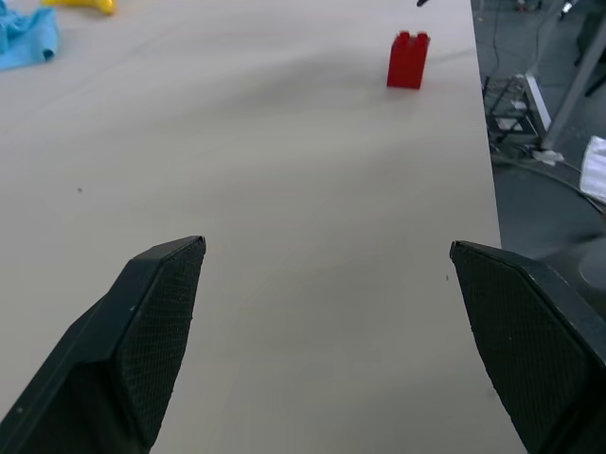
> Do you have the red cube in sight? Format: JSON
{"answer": true}
